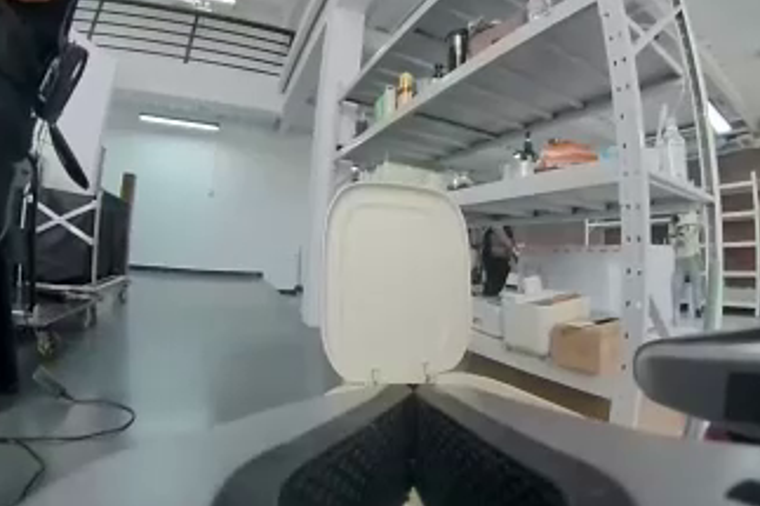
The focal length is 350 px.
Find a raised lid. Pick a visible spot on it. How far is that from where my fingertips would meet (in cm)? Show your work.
Where the fingertips would meet: at (430, 369), depth ≈ 11.0 cm
Raised lid: at (396, 283), depth ≈ 40.4 cm
Forward = object depth - fingertip depth = 40.4 - 11.0 = 29.4 cm
Right of the fingertips ≈ -1.9 cm
Down from the fingertips ≈ 3.6 cm
Straight-line distance = √(forward² + right² + down²) = √(29.4² + (-1.9)² + 3.6²) = 29.7 cm
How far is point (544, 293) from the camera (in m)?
0.880
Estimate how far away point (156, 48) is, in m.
3.800
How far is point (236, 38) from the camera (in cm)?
423.6
